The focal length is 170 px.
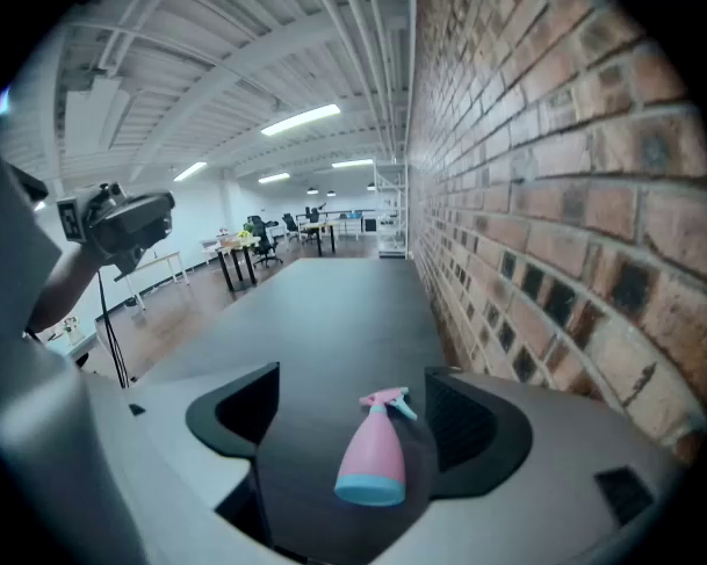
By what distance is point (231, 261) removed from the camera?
168.23 inches

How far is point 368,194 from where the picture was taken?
5.204 metres

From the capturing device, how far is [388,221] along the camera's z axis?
4162 mm

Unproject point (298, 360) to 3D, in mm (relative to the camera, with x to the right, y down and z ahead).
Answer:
(-137, 197, 409)

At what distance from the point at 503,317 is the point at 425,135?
135.2 centimetres

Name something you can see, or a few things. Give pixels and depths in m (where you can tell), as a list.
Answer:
- dark table [316,303]: 0.668 m
- brick wall [535,222]

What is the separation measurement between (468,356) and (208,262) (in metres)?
6.232

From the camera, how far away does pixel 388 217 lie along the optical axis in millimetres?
4137

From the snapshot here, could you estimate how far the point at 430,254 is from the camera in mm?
1118

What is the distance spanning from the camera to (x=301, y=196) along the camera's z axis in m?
5.509

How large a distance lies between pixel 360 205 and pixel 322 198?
1.322m

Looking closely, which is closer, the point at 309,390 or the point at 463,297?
the point at 309,390

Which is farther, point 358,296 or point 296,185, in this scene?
point 296,185

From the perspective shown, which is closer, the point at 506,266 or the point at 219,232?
the point at 506,266

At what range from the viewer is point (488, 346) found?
32.5 centimetres

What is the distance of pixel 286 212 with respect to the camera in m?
5.795

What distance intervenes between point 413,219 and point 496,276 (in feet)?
6.933

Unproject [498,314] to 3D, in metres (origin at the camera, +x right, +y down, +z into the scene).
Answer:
(0.299, 0.068, 0.299)
